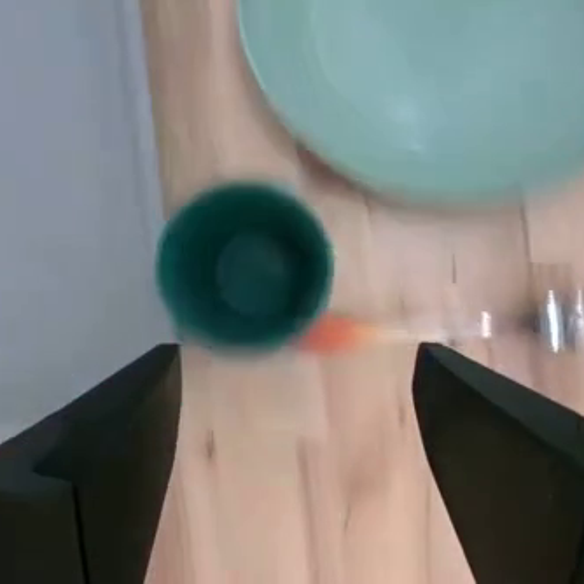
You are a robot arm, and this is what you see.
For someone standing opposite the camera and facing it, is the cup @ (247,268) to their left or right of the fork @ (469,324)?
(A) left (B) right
B
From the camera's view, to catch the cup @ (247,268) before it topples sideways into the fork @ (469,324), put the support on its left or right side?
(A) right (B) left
A
